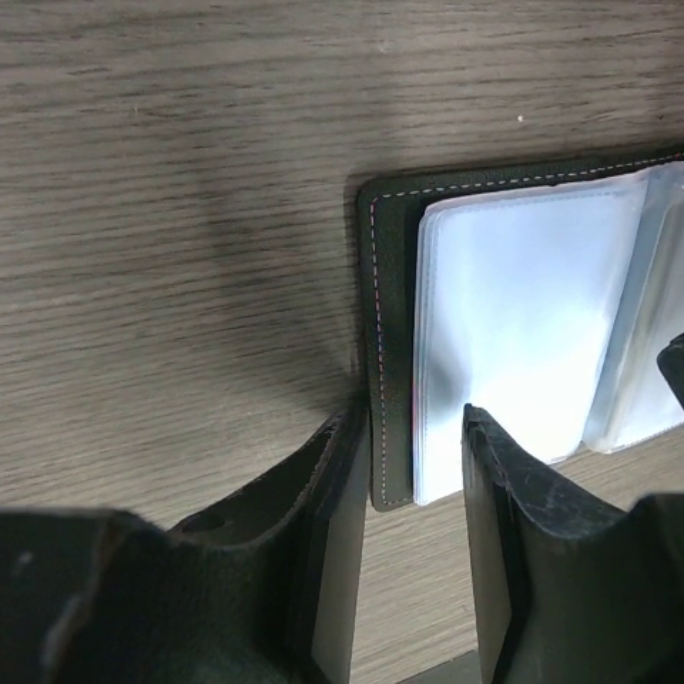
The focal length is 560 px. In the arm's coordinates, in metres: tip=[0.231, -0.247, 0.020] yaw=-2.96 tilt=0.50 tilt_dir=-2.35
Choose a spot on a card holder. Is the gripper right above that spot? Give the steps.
Card holder: at (394, 205)
Where the gripper would land: (413, 413)
Error right in the image ≈ -0.004 m
Error up in the image ≈ 0.058 m
Image right, in the arm's axes = (cos(yaw), sin(yaw)) = (cos(-2.96), sin(-2.96)) = (-0.984, -0.181)
Image up, in the arm's axes = (-sin(yaw), cos(yaw)) = (0.181, -0.984)
Move = error right × image right + error up × image up = -0.004 × (-0.984, -0.181) + 0.058 × (0.181, -0.984) = (0.014, -0.056) m
New position = tip + move = (0.231, -0.247) + (0.014, -0.056) = (0.245, -0.303) m
Length of the move = √(0.014² + (-0.056)²) = 0.058 m
Lined up (within 0.02 m)? 0.058 ≥ 0.02, so no
